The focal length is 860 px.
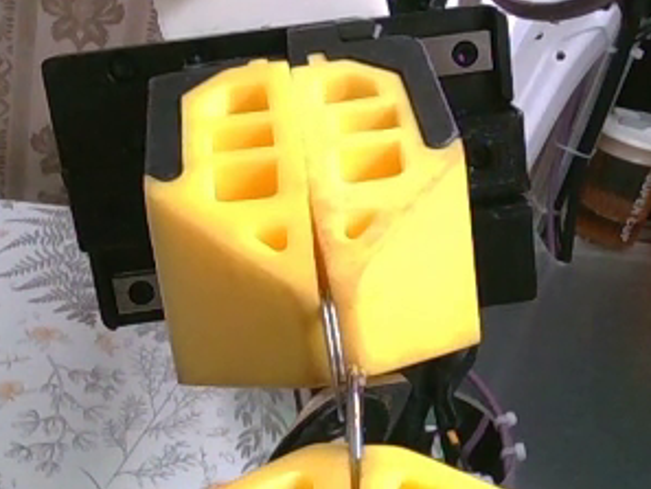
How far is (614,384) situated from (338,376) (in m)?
0.658

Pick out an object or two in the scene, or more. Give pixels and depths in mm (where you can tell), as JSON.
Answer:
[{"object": "ring", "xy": [343, 382]}, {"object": "paper cup", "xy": [643, 176], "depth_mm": 856}]

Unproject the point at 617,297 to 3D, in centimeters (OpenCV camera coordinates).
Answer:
(28.2, 5.0, 82.8)

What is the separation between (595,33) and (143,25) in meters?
0.401

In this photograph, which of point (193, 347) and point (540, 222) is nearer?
point (193, 347)

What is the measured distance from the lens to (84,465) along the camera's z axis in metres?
0.534

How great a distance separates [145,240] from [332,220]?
0.266 feet

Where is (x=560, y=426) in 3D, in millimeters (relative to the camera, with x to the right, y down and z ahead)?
(179, 138, 660)

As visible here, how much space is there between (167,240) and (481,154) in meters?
0.087

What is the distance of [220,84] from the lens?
0.152 m

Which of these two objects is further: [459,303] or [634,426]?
[634,426]

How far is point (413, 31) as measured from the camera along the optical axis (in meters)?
0.187

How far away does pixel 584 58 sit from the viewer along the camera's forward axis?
491 millimetres

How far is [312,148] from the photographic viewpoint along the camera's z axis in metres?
0.133

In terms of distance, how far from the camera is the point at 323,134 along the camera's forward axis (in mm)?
136

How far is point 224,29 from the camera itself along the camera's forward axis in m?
0.186

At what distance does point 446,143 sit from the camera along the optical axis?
13.0 centimetres

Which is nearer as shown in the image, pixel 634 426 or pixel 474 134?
pixel 474 134
